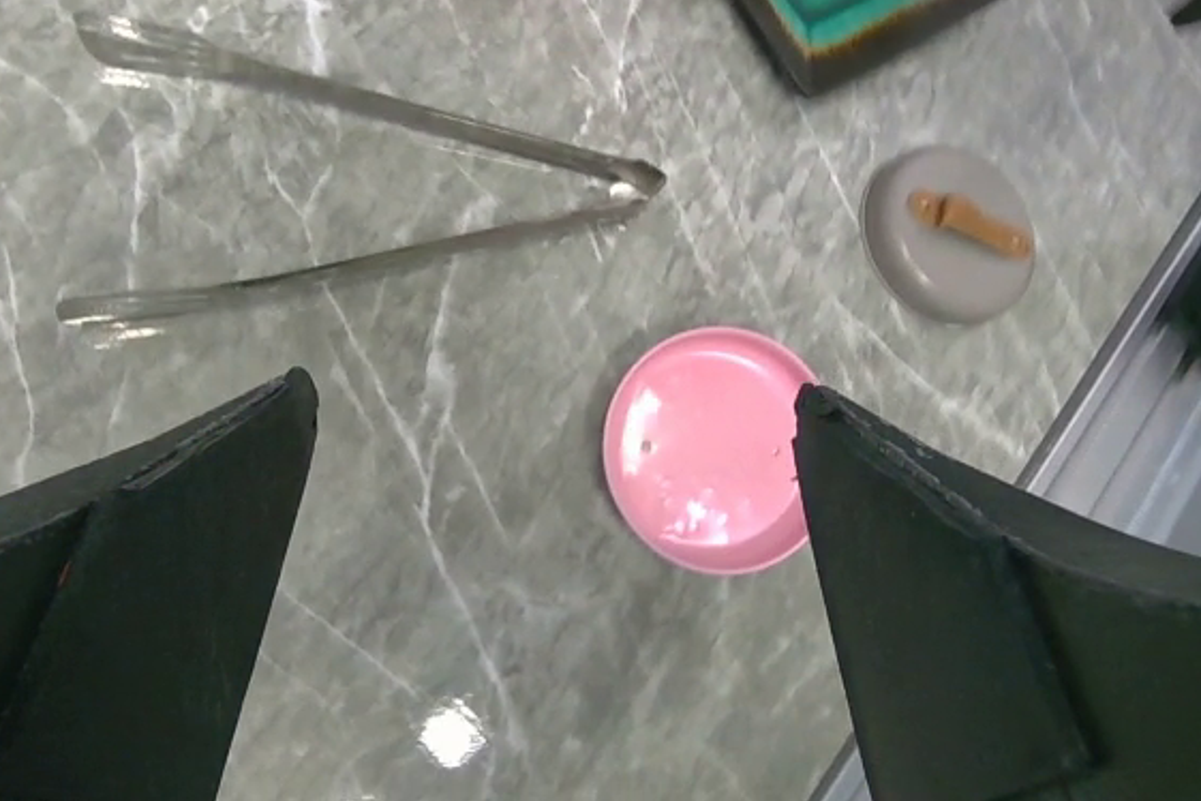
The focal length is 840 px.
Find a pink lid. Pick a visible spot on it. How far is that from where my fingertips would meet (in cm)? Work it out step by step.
Where the fingertips would meet: pixel (552, 400), depth: about 14.9 cm
Pink lid: pixel (701, 425), depth: about 40.7 cm
Ahead = object depth - fingertip depth = 40.7 - 14.9 = 25.8 cm
Right of the fingertips: about 6.2 cm
Down from the fingertips: about 4.3 cm
Total distance = sqrt(ahead^2 + right^2 + down^2) = sqrt(25.8^2 + 6.2^2 + 4.3^2) = 26.9 cm
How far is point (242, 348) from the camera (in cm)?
36.1
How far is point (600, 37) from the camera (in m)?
0.463
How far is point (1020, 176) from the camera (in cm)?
53.5
